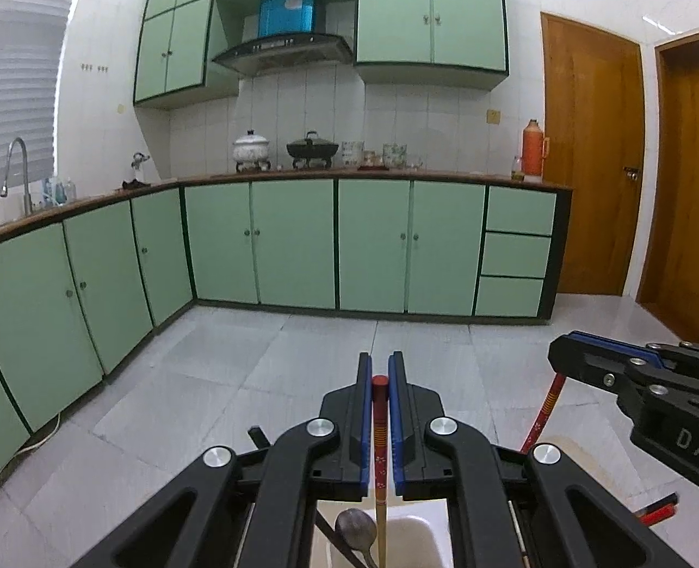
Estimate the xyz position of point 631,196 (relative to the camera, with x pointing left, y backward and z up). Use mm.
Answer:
(-2008, -1694, 623)

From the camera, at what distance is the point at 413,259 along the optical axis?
163.1 cm

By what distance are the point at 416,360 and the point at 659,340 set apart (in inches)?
61.59

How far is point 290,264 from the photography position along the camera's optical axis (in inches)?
69.35

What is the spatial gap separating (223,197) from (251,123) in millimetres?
704

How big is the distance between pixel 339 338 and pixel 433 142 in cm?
129.1

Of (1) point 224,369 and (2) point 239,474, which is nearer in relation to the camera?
(2) point 239,474

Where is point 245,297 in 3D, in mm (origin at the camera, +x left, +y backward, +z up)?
(611, -1896, -80)

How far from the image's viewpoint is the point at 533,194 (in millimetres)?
1391

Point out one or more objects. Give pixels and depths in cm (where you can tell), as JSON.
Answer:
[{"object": "red-topped chopstick", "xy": [381, 450]}, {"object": "dark spoon", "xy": [355, 529], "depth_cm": 18.1}, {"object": "white utensil holder", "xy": [437, 548], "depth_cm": 16.3}, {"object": "sink tap", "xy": [26, 176]}]

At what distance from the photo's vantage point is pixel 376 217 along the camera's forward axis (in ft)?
5.214

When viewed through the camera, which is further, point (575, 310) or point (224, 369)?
point (575, 310)

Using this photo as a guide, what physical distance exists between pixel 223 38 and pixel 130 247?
4.661 feet

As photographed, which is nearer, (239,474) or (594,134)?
(239,474)

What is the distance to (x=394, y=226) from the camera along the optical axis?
158.9cm

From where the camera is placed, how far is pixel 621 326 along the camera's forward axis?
61.17 inches

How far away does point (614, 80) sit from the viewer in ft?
4.666

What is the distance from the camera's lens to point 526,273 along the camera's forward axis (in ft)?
5.059
